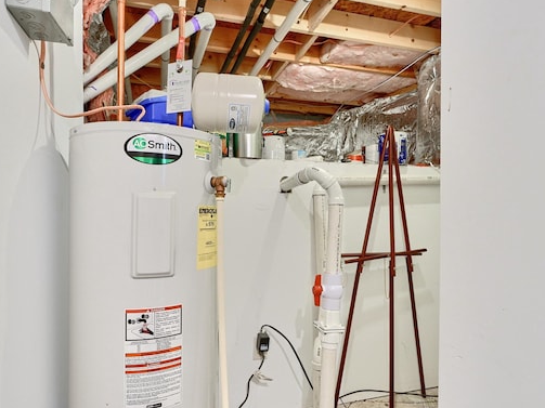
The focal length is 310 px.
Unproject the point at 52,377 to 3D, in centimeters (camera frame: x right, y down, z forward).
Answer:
(-69, 54, 91)

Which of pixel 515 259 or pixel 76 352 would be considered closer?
pixel 515 259

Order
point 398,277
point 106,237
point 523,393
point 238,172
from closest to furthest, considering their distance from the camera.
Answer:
point 523,393, point 106,237, point 238,172, point 398,277

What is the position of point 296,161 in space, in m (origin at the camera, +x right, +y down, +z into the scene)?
(0.13, -0.25, 1.87)

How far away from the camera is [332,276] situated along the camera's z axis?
55.1 inches

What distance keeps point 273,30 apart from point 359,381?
95.1 inches

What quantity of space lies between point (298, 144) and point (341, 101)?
761 mm

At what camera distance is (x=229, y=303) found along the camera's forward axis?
1700mm

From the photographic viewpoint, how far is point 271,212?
71.2 inches

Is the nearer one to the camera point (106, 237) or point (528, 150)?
point (528, 150)

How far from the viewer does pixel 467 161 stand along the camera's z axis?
2.41ft

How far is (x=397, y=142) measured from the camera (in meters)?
2.13

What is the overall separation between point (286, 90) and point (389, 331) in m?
2.14

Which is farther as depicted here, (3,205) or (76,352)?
(76,352)

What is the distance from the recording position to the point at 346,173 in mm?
1990

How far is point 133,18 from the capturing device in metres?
1.99

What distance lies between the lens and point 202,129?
1.11 m

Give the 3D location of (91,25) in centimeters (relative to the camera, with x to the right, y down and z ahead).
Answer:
(-81, -80, 133)

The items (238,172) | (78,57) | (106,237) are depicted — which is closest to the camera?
(106,237)

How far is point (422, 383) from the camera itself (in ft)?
6.84

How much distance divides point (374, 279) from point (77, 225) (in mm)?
1769

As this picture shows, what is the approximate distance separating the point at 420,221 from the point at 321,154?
110cm

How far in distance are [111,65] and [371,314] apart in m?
2.02
